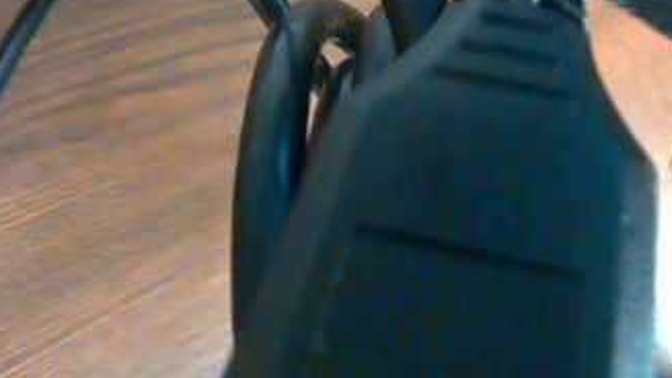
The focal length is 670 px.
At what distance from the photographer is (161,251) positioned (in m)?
0.271

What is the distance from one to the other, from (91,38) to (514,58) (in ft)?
0.762

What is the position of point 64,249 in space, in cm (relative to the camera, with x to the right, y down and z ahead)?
(-9.8, 2.2, 25.1)

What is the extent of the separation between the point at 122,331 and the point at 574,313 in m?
0.233

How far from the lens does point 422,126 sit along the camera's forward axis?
6.2 cm

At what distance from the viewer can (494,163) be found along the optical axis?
6.0 cm

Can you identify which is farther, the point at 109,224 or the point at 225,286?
the point at 225,286

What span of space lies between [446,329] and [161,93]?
0.248 metres

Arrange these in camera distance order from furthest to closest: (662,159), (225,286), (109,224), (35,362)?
(662,159), (225,286), (109,224), (35,362)

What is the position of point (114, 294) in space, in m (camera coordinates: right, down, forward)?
(-0.082, 0.039, 0.258)

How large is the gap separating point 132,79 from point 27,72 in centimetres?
3.8

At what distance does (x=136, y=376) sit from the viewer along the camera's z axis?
0.850 ft

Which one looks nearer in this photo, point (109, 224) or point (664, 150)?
point (109, 224)

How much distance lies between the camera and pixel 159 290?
0.268 metres

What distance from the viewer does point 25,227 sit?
24.5cm

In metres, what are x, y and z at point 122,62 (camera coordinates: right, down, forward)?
(-0.085, -0.051, 0.273)

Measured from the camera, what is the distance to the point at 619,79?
0.479 meters

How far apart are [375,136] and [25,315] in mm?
217

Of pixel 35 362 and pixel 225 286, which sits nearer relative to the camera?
pixel 35 362

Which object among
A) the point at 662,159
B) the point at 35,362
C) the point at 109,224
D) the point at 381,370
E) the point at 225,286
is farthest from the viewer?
the point at 662,159

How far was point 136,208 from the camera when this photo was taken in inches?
10.55

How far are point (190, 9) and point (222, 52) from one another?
0.075 feet

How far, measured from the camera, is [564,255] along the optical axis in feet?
0.179
